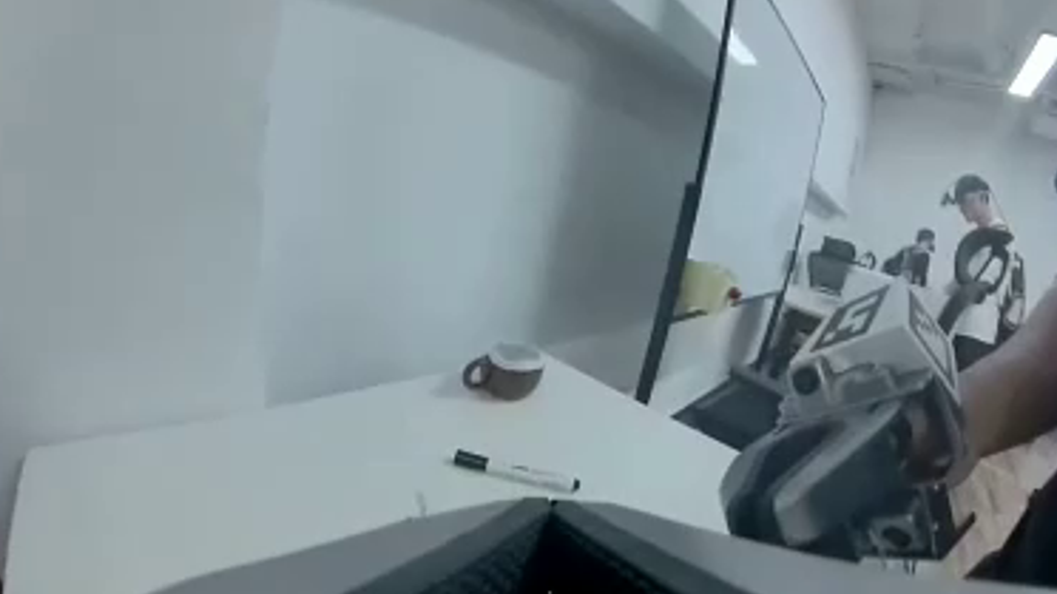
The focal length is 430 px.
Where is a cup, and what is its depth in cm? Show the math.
Pixel: (507, 373)
Edges: (464, 372), (541, 372)
Size in the image = 541 - 464 = 77 px
Real size ≈ 11.4 cm
Depth = focal length * real size / size in the image = 430 * 11.4 / 77 = 63.7 cm
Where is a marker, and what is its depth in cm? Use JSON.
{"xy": [518, 476], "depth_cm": 46.0}
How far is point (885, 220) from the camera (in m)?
3.92
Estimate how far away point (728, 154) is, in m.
0.98
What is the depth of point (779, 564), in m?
0.07
